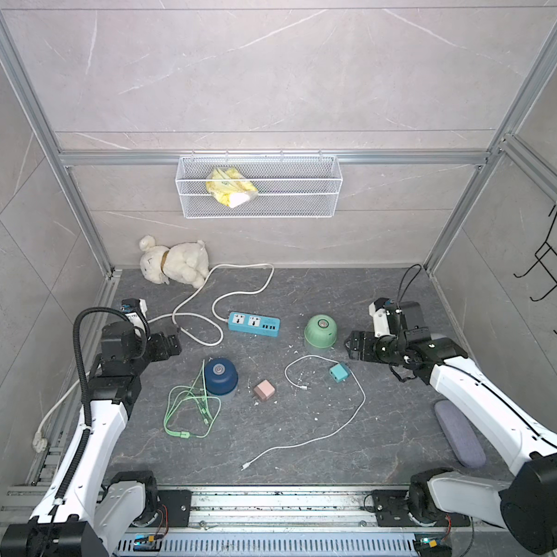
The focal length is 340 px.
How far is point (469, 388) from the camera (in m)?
0.512
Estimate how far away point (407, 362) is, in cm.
59.6
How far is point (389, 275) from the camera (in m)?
1.220
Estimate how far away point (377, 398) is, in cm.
92.3
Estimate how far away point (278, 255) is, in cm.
123.7
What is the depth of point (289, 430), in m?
0.865
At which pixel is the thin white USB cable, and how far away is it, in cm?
(357, 381), 94.5 cm
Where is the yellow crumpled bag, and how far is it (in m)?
(229, 186), 0.865 m
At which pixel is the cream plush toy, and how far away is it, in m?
(191, 259), 1.112 m
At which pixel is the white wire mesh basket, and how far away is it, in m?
(306, 182), 0.929 m
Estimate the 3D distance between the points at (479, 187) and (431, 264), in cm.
32.3
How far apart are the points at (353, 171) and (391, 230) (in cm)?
28.0
